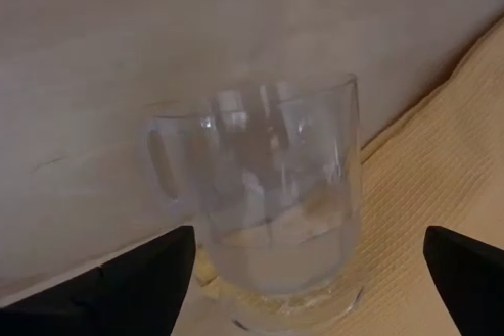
L/R offset to the yellow cloth at x=488, y=166 from the tips? Use millimetres.
Answer: 107 millimeters right
How far does the hand have to reach forward to get level with the yellow cloth at x=488, y=166? Use millimetres.
Answer: 85 millimeters
